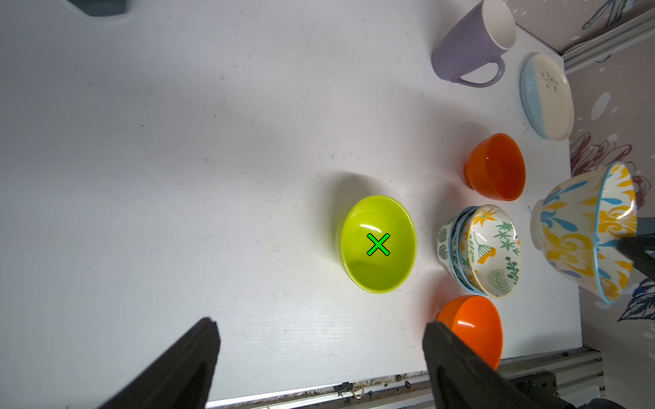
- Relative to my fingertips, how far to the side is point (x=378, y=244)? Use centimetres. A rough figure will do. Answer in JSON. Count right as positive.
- {"right_cm": 8}
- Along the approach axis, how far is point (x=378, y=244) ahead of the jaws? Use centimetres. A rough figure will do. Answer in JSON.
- {"value_cm": 20}
